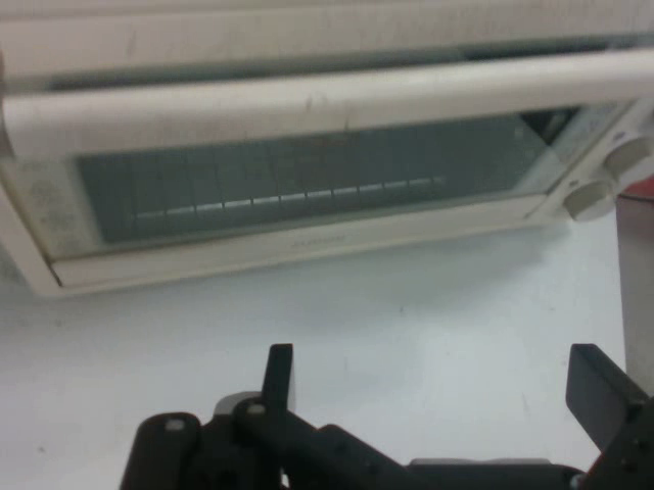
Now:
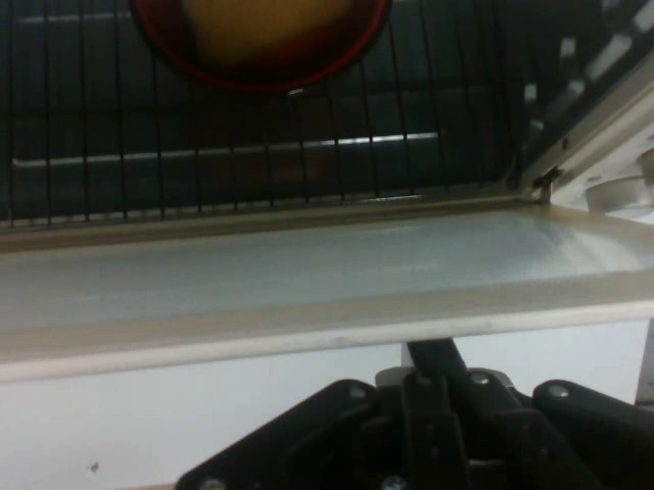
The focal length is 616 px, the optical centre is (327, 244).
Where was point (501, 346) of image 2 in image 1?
[535, 344]
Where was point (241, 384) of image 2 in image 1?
[336, 397]
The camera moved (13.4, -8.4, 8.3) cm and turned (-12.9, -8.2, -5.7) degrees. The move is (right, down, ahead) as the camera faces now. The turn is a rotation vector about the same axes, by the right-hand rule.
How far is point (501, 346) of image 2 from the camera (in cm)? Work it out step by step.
Same point in image 1: (535, 344)
Lens distortion: small
With the camera's turn undone = (535, 344) rotated by (12.9, 8.2, 5.7) degrees = (630, 232)
Disparity in x = 630 - 501 = 129 px
Pixels from centre = 630 - 327 = 303 px
Depth = (focal length · move right - pixels from centre · move ahead) / disparity = (616 · 13.4 - 303 · 8.3) / 129 = (8254.4 - 2514.9) / 129 = 5739.5 / 129 = 44.5 cm
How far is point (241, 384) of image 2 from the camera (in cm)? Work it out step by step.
Same point in image 1: (336, 397)
Lens distortion: small
With the camera's turn undone = (336, 397) rotated by (12.9, 8.2, 5.7) degrees = (415, 261)
Disparity in x = 415 - 241 = 174 px
Pixels from centre = 415 - 327 = 88 px
Depth = (focal length · move right - pixels from centre · move ahead) / disparity = (616 · 13.4 - 88 · 8.3) / 174 = (8254.4 - 730.4) / 174 = 7524 / 174 = 43.2 cm
